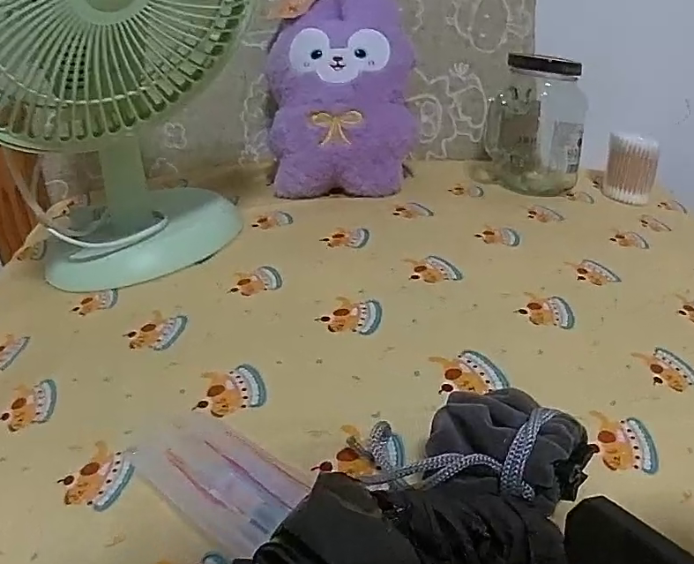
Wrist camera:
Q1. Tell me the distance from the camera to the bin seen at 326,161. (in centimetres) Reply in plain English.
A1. No bin in view, so I can't say.

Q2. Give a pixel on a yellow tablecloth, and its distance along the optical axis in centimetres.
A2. 461,274, 35.8 centimeters

